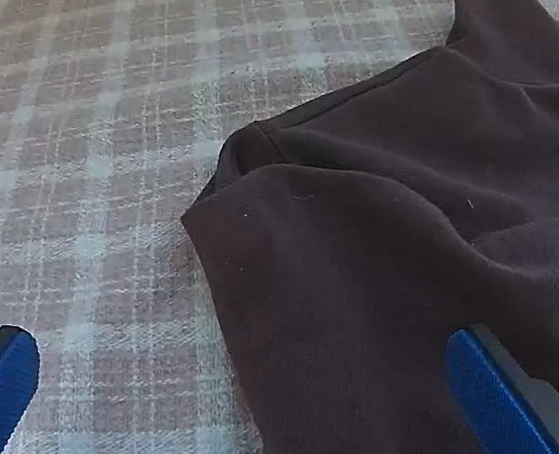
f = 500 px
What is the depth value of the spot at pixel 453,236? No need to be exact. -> It's 15 cm away.
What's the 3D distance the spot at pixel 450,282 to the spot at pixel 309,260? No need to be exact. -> approx 5 cm
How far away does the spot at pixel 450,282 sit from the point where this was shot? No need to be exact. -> 15 cm or so.
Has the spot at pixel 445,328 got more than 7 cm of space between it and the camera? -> Yes
